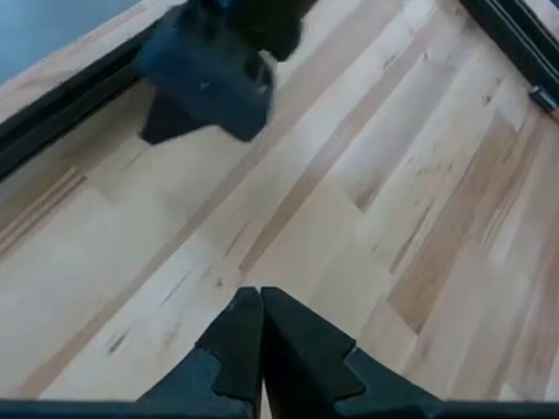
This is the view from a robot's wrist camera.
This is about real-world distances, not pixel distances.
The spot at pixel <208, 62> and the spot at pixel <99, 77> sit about 0.137 m from each other.
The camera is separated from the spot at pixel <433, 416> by 0.039 m.
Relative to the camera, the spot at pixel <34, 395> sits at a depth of 0.211 m.
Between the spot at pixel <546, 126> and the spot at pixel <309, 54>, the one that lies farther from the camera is the spot at pixel <546, 126>.
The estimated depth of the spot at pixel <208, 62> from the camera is 0.168 m.
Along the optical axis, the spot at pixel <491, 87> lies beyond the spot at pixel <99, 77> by 0.259 m.
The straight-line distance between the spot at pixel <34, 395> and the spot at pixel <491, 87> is 0.524 m.
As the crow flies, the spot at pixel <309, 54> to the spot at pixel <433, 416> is 0.389 m.
